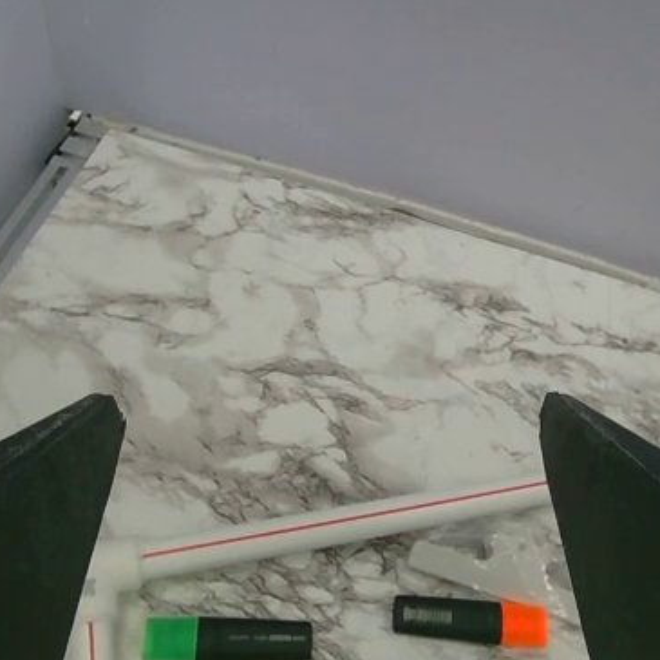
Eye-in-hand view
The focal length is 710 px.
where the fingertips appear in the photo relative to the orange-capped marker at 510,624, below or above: above
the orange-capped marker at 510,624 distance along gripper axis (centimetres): 6.7
